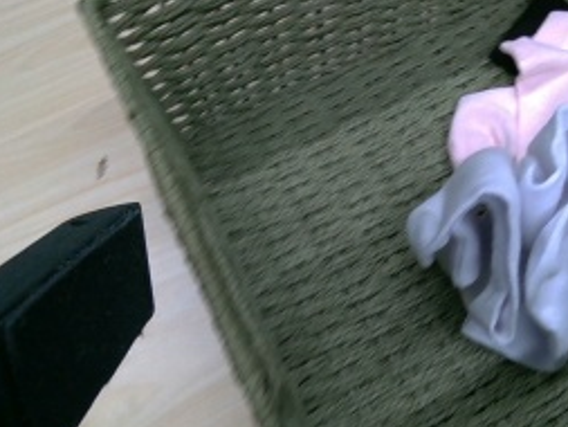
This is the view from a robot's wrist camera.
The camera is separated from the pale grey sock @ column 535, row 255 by 19.5 cm.
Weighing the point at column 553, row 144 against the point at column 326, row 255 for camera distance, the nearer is the point at column 553, row 144.
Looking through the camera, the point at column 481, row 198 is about 18.8 cm away.
